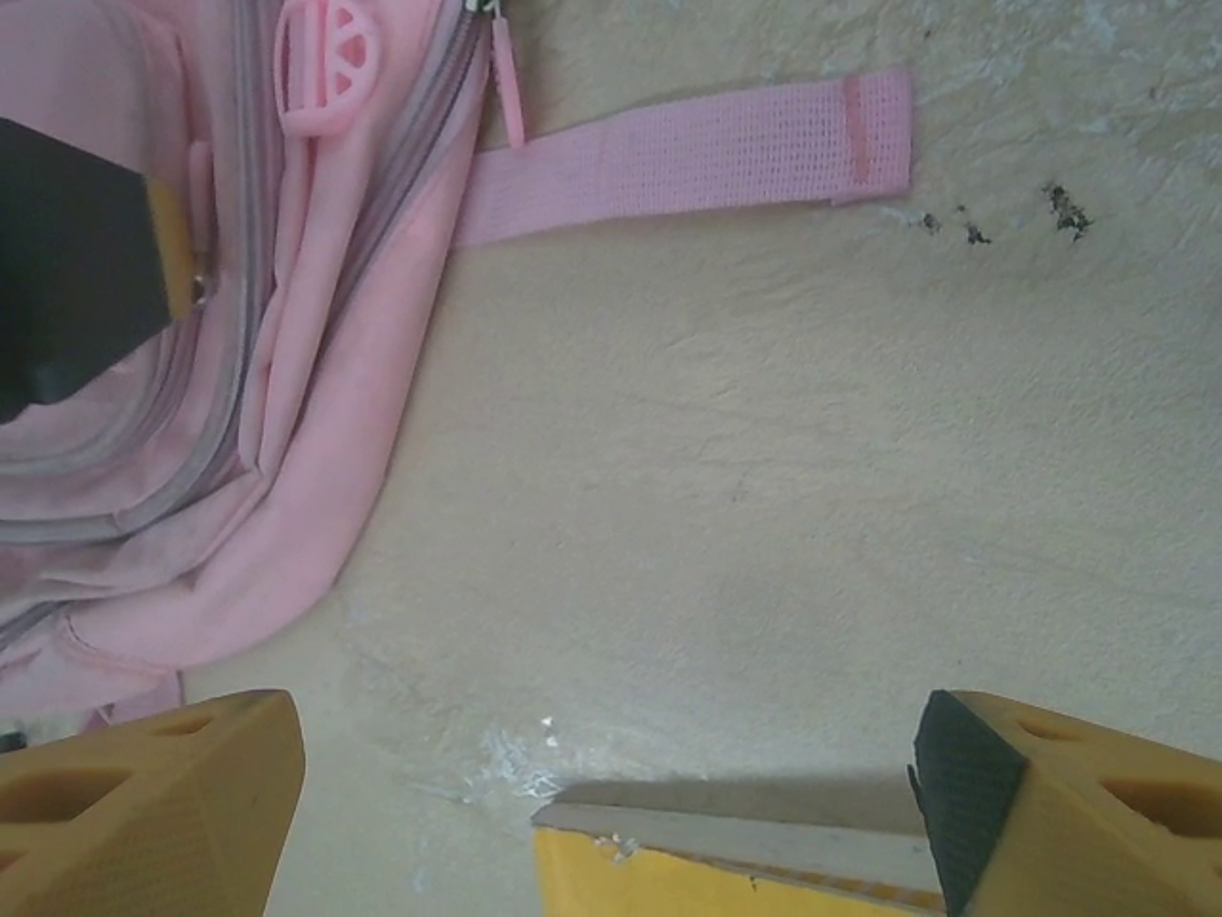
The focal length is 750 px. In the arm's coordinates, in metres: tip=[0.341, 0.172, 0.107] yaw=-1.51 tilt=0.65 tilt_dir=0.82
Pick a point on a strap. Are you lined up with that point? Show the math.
Strap: at (808, 142)
Where the gripper would land if lowered vertically: (800, 608)
Offset right in the picture ≈ 0.005 m
Offset up in the picture ≈ 0.107 m
Picture right, in the arm's axes = (cos(yaw), sin(yaw)) = (cos(-1.51), sin(-1.51)) = (0.061, -0.998)
Picture up, in the arm's axes = (-sin(yaw), cos(yaw)) = (0.998, 0.061)
Move = offset right × picture right + offset up × picture up = 0.005 × (0.061, -0.998) + 0.107 × (0.998, 0.061) = (0.107, 0.002) m
Target = tip + move = (0.341, 0.172) + (0.107, 0.002) = (0.448, 0.174) m
Length of the move = √(0.107² + 0.002²) = 0.107 m
Lined up (within 0.02 m)? 0.107 ≥ 0.02, so no
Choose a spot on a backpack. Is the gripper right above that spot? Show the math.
Backpack: at (188, 497)
Where the gripper would land if lowered vertically: (800, 608)
Offset right in the picture ≈ -0.192 m
Offset up in the picture ≈ 0.024 m
Picture right, in the arm's axes = (cos(yaw), sin(yaw)) = (cos(-1.51), sin(-1.51)) = (0.061, -0.998)
Picture up, in the arm's axes = (-sin(yaw), cos(yaw)) = (0.998, 0.061)
Move = offset right × picture right + offset up × picture up = -0.192 × (0.061, -0.998) + 0.024 × (0.998, 0.061) = (0.012, 0.193) m
Target = tip + move = (0.341, 0.172) + (0.012, 0.193) = (0.353, 0.365) m
Length of the move = √(0.012² + 0.193²) = 0.193 m
Lined up (within 0.02 m)? 0.193 ≥ 0.02, so no
